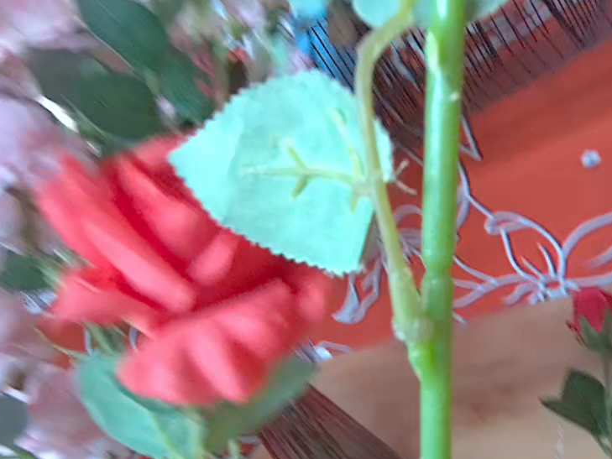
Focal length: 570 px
- From the camera, how far is the spot at pixel column 85, row 274?
1) 263 millimeters
2) 178 millimeters
3) 573 millimeters
4) 388 millimeters
- 2) 178 millimeters
- Looking at this photo, what's the depth of the spot at pixel column 463, row 19?
1) 38 millimeters
2) 75 millimeters
3) 286 millimeters
4) 146 millimeters
- 2) 75 millimeters
- Looking at this photo, what's the depth of the spot at pixel column 38, row 106?
1) 91 millimeters
2) 130 millimeters
3) 187 millimeters
4) 270 millimeters
- 4) 270 millimeters
- the depth at the spot at pixel column 31, row 50?
1) 531 millimeters
2) 312 millimeters
3) 904 millimeters
4) 183 millimeters
- 2) 312 millimeters
- Which is the far one, the spot at pixel column 264, row 375 or the spot at pixel column 278, row 445?
1) the spot at pixel column 264, row 375
2) the spot at pixel column 278, row 445
- 2) the spot at pixel column 278, row 445
- Estimate the distance between the camera and the spot at pixel column 140, row 18.
1) 293 millimeters
2) 589 millimeters
- 1) 293 millimeters
